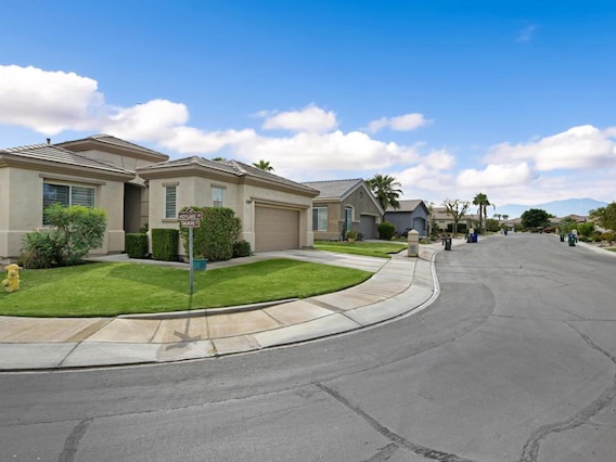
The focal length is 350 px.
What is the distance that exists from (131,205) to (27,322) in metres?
13.6

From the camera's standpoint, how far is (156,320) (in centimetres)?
736

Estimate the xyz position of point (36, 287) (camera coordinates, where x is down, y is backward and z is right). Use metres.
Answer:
(1.57, -9.75, -7.50)

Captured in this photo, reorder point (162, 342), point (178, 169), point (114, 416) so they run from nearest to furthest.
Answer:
point (114, 416) < point (162, 342) < point (178, 169)

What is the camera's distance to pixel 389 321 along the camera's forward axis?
773 centimetres

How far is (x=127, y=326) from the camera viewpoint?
6868 millimetres

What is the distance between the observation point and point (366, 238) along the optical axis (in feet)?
120

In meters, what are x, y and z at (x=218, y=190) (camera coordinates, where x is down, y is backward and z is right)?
(-1.86, -16.13, -4.08)

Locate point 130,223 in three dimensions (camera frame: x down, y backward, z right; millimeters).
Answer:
(-387, -19425, -9749)

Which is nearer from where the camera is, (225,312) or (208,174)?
(225,312)

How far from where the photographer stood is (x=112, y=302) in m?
8.35

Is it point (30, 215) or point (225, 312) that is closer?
point (225, 312)

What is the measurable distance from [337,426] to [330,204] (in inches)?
1100

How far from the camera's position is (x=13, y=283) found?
9.36 metres

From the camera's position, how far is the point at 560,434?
11.4 feet

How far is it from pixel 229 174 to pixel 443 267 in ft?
36.9

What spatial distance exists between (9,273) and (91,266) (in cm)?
390

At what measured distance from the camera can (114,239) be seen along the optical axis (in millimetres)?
17174

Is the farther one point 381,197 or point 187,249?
point 381,197

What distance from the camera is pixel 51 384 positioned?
4595 millimetres

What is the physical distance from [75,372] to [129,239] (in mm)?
11893

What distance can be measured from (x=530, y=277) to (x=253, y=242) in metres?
12.1

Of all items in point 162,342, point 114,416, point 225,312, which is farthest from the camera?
point 225,312
